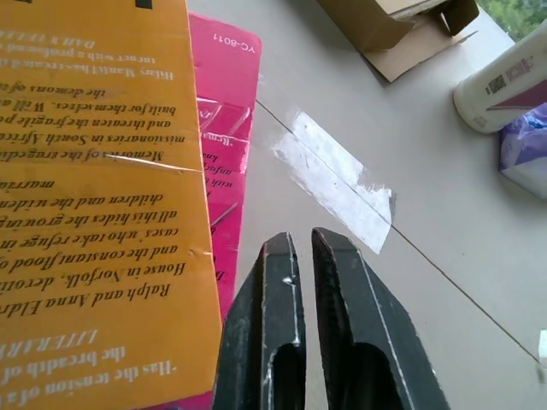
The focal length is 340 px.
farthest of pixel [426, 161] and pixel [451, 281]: pixel [426, 161]
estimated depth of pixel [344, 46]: 0.322 m
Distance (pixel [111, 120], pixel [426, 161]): 0.287 m
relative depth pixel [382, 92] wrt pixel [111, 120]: 0.202 m
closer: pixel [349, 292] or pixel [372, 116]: pixel [349, 292]
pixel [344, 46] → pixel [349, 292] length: 0.312 m
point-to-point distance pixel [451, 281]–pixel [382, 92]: 0.183 m
